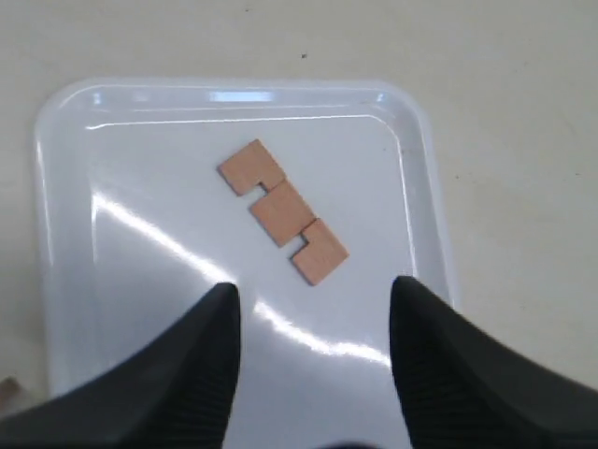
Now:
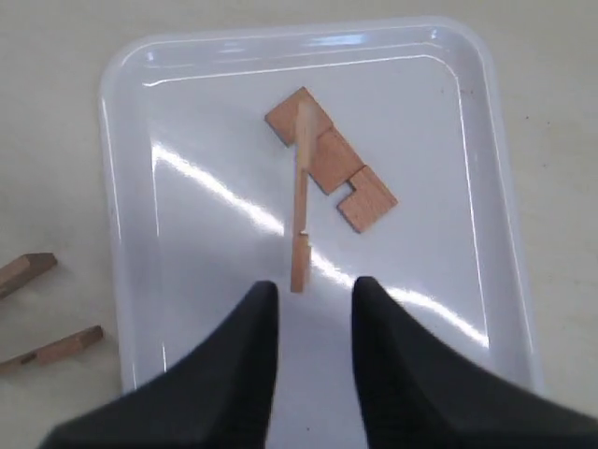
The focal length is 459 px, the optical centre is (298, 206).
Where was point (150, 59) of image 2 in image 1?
[96, 101]
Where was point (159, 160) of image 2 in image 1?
[100, 209]
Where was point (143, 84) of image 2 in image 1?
[85, 127]
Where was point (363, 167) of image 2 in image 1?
[316, 220]
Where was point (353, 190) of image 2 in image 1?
[306, 243]
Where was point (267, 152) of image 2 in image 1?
[219, 203]
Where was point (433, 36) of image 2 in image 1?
[378, 100]
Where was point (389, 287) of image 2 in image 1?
[339, 341]
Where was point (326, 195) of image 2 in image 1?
[279, 247]
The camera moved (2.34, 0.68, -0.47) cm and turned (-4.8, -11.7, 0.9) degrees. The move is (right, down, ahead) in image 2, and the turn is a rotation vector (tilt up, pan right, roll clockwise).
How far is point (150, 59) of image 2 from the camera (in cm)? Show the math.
Same point in image 1: (96, 101)
Lens distortion: small
With the camera's turn undone = (96, 101) rotated by (4.8, 11.7, -0.9) degrees = (195, 70)
Shift in x = 195 - 150 = 45 px
Pixels from centre = 195 - 298 = -103 px
Depth = (focal length * move right - pixels from centre * move ahead) / shift = (459 * 2.34 - (-103) * (-0.47)) / 45 = (1074.06 - 48.41) / 45 = 1025.65 / 45 = 22.8 cm
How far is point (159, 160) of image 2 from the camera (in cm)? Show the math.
Same point in image 1: (100, 209)
Lens distortion: small
With the camera's turn undone = (100, 209) rotated by (4.8, 11.7, -0.9) degrees = (203, 174)
Shift in x = 203 - 159 = 44 px
Pixels from centre = 203 - 298 = -95 px
Depth = (focal length * move right - pixels from centre * move ahead) / shift = (459 * 2.34 - (-95) * (-0.47)) / 44 = (1074.06 - 44.65) / 44 = 1029.41 / 44 = 23.4 cm
